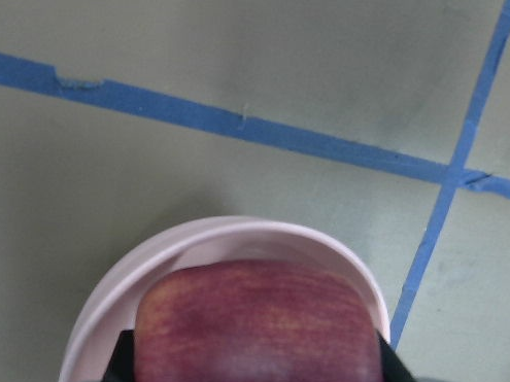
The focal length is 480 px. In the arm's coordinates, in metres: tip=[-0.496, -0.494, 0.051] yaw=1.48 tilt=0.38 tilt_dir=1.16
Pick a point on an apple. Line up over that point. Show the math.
Apple: at (259, 378)
Going straight down, the gripper lands at: (248, 353)
Gap right in the image ≈ -0.012 m, ignoring height (the point only appears right of the landing spot because of the viewpoint)
Gap up in the image ≈ 0.016 m, ignoring height (the point only appears below the landing spot because of the viewpoint)
Image right, in the arm's axes = (cos(yaw), sin(yaw)) = (cos(1.48), sin(1.48)) = (0.091, 0.996)
Image up, in the arm's axes = (-sin(yaw), cos(yaw)) = (-0.996, 0.091)
Move = gap right * image right + gap up * image up = -0.012 * (0.091, 0.996) + 0.016 * (-0.996, 0.091) = (-0.017, -0.010) m
New position = tip + move = (-0.496, -0.494) + (-0.017, -0.010) = (-0.513, -0.504) m
Length of the move = sqrt((-0.017)^2 + (-0.010)^2) = 0.01972 m
Already lined up (within 0.02 m)? 0.01972 < 0.02, so yes
